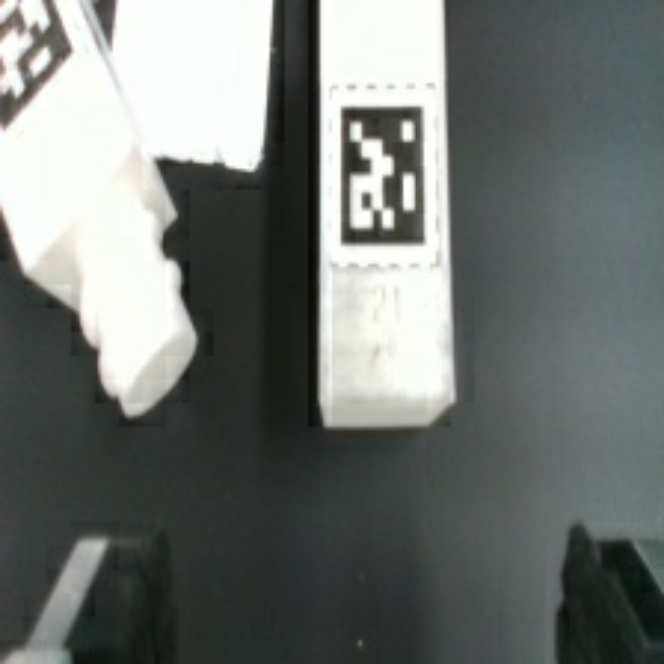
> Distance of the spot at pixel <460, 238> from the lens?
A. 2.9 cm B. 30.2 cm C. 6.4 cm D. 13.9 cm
D.
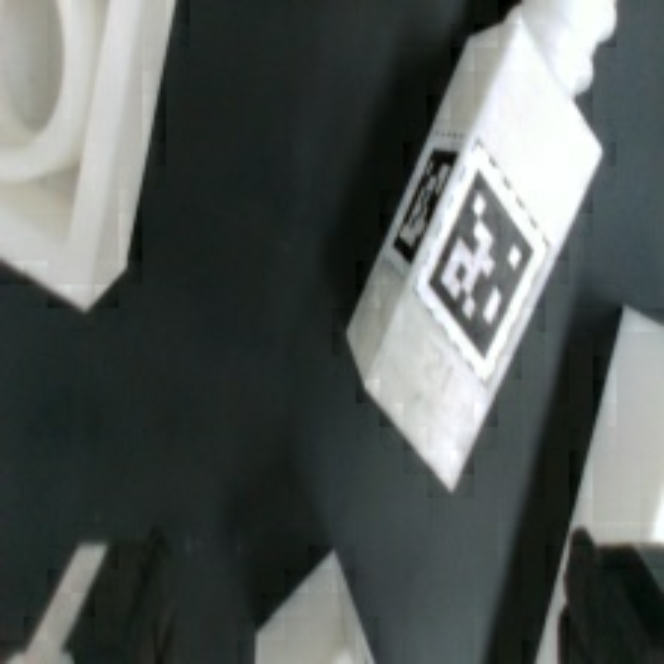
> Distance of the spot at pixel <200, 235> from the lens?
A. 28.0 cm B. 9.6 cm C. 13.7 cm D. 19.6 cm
C.
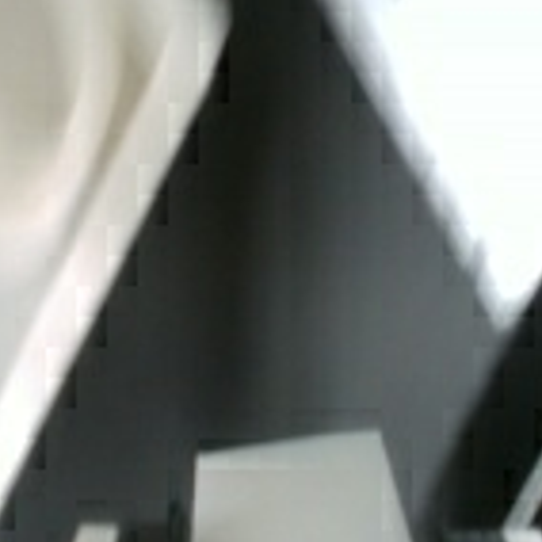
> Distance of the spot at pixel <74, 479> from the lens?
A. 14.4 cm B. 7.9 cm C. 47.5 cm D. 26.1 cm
A.
